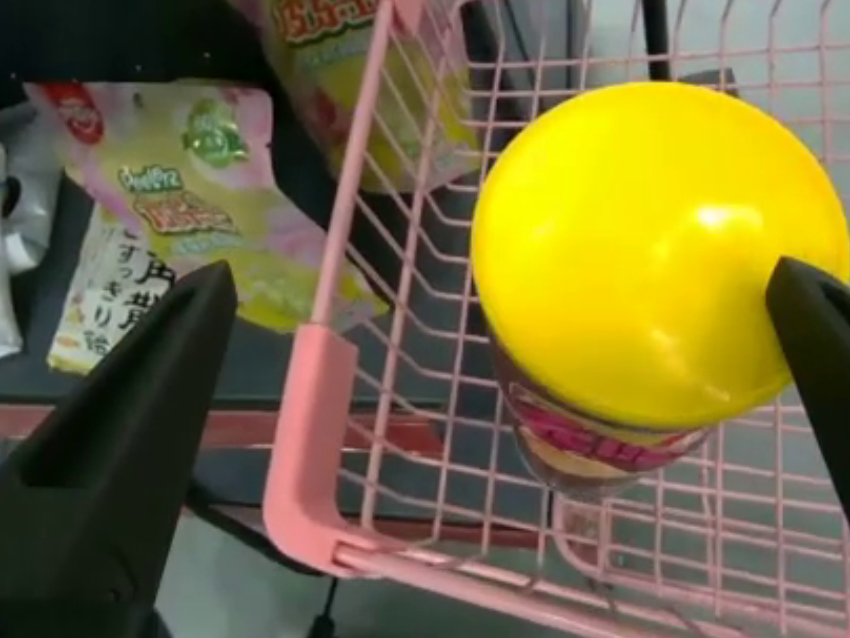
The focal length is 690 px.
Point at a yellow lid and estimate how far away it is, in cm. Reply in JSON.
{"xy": [653, 192], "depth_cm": 11.8}
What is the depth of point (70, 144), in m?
0.398
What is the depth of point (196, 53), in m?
0.572
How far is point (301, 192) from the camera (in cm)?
53.6
